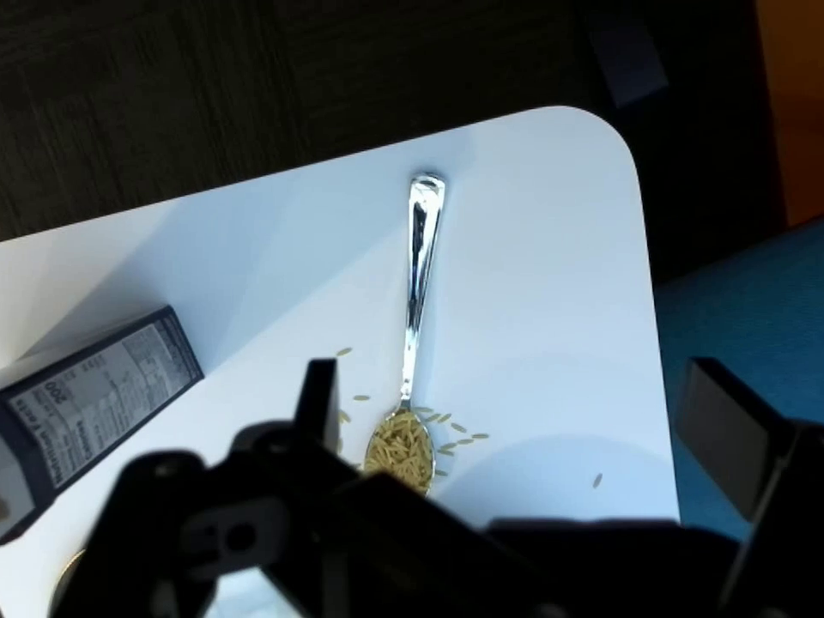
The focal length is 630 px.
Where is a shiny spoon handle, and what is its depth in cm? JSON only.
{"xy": [427, 185], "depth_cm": 29.9}
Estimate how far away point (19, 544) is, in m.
0.384
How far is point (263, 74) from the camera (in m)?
0.893
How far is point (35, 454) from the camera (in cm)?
21.4
